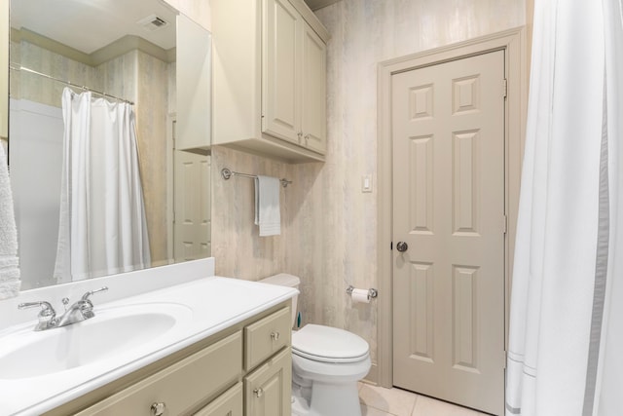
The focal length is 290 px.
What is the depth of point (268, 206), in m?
1.845
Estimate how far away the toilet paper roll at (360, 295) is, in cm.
190.2
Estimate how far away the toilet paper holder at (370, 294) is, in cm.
192.1
